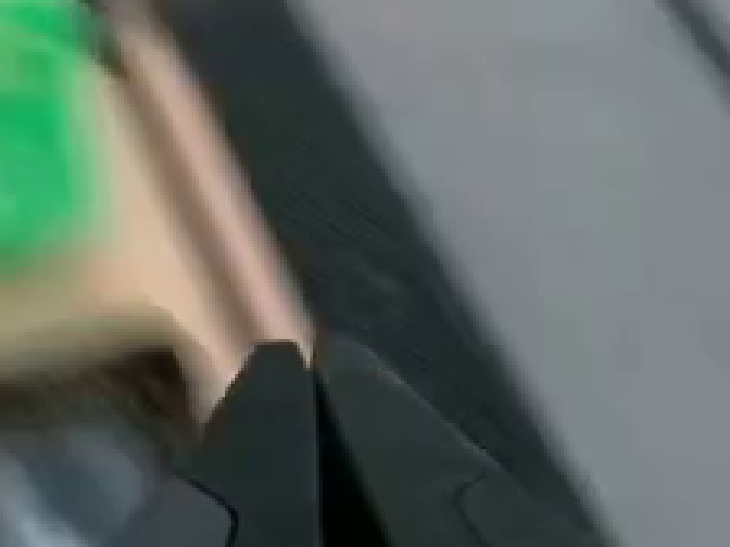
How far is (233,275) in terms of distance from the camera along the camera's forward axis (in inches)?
19.79

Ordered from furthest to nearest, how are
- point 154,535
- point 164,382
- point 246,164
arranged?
point 246,164 → point 164,382 → point 154,535

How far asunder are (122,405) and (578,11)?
65.18 inches

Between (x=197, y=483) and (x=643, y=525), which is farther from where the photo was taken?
(x=643, y=525)

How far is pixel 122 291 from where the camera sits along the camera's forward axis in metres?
0.46

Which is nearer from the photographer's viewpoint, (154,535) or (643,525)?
(154,535)

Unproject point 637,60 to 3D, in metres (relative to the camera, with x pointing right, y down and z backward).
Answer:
(0.465, -0.378, -1.927)

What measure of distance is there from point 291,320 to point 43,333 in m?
0.12

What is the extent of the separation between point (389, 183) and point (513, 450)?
241mm

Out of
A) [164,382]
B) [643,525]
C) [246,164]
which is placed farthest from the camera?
[643,525]

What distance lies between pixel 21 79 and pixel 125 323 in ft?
0.40

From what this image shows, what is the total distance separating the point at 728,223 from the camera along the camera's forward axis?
181.6 centimetres

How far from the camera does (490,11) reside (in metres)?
1.88

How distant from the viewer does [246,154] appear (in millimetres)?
880

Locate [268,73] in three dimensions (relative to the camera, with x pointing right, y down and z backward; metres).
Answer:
(-0.088, -0.178, -0.927)

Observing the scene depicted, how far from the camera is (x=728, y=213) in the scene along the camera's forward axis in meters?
1.82

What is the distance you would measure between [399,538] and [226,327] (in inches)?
16.22

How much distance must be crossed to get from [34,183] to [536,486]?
51.7cm

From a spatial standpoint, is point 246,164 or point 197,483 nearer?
point 197,483

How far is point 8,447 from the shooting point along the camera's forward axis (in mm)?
424

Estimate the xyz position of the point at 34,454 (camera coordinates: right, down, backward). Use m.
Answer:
(-0.138, 0.075, -0.425)

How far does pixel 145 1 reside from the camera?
56.4 centimetres

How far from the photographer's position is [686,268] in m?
1.75
